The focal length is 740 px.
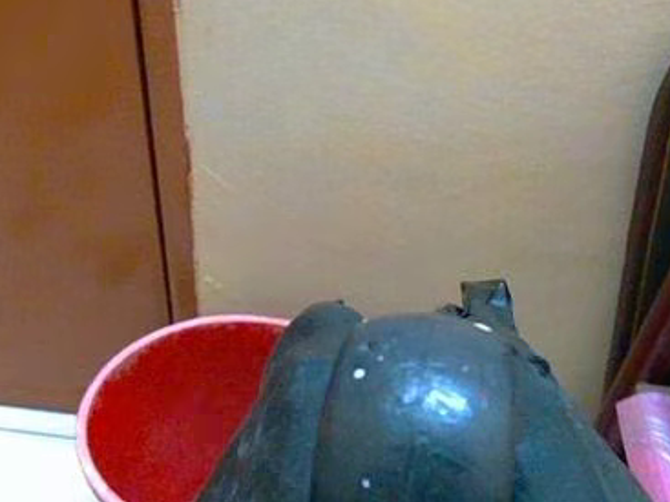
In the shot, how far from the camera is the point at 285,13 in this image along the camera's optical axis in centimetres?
63.8

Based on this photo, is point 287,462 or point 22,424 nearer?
point 287,462

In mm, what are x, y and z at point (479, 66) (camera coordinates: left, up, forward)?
(-124, 158, 641)

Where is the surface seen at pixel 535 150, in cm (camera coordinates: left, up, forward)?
(-18.4, 9.2, 67.9)

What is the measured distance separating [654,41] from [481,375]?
62.5cm

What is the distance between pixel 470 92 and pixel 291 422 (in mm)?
622

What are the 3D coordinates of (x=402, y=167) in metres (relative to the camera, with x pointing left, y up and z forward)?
(-0.065, 0.080, 0.710)

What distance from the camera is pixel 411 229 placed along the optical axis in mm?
749

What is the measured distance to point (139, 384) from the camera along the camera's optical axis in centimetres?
74.0

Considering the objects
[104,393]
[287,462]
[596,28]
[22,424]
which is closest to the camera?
[287,462]

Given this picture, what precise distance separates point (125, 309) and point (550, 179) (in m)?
0.495

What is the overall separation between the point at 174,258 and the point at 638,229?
47.2cm

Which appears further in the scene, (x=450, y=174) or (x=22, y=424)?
(x=22, y=424)

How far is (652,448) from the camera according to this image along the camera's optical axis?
0.587 meters

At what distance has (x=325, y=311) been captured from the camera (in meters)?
0.083

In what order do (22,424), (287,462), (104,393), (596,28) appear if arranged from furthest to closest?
(22,424) → (104,393) → (596,28) → (287,462)

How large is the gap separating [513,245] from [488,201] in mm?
58

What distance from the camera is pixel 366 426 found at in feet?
0.191

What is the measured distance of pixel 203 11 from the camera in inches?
25.53

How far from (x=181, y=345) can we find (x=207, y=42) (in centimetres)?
29.7

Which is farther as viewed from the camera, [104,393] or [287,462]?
[104,393]

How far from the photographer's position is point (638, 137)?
2.154 feet

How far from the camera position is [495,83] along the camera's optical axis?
0.648 metres
